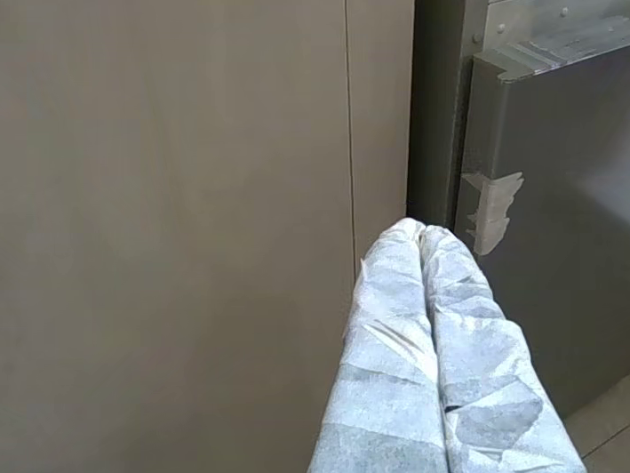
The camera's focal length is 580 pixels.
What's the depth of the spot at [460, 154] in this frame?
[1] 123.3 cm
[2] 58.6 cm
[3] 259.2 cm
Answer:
2
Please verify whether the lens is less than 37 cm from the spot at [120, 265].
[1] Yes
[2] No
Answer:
2
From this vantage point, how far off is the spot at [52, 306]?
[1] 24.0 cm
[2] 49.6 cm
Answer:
2
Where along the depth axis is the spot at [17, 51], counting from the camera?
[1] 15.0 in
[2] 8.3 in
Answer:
1
